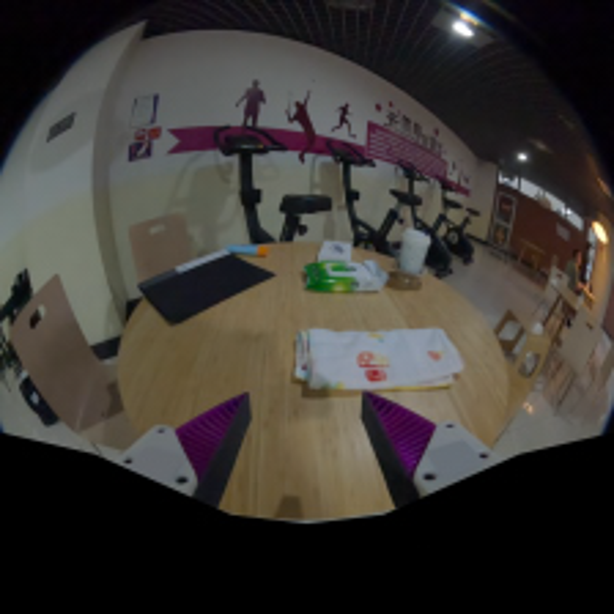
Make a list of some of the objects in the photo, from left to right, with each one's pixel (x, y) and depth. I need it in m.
- brown object: [160, 245], 1.142 m
- black mat: [176, 294], 0.517 m
- black exercise bike: [250, 143], 1.331 m
- blue and orange tube: [259, 250], 0.784 m
- brown object: [302, 442], 0.264 m
- folded white cloth: [324, 357], 0.366 m
- green wet wipes pack: [327, 275], 0.602 m
- white tissue box: [333, 250], 0.790 m
- brown object: [398, 280], 0.667 m
- white plastic cup: [415, 250], 0.622 m

